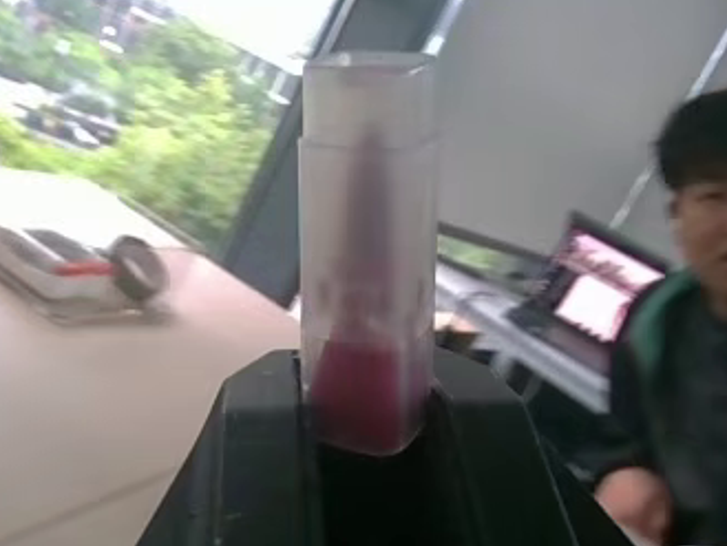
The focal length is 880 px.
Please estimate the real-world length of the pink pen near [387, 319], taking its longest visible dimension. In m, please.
0.03 m end to end.
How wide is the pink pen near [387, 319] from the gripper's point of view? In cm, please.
Approximately 1 cm.
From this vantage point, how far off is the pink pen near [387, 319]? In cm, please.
Somewhere near 7 cm.
